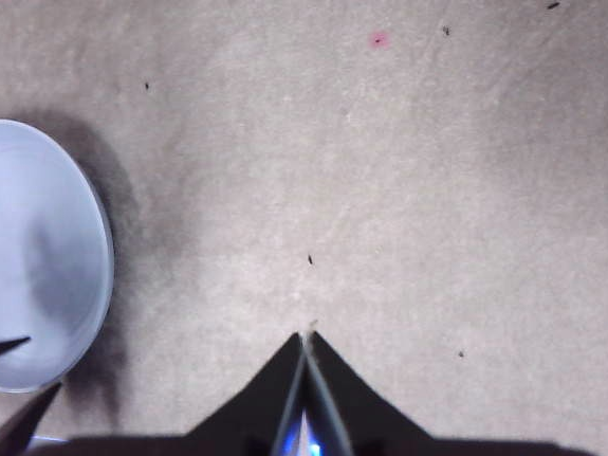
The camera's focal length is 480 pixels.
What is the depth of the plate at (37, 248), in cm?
36.1
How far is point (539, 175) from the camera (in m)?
0.26
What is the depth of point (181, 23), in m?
0.32
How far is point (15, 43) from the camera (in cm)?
37.1
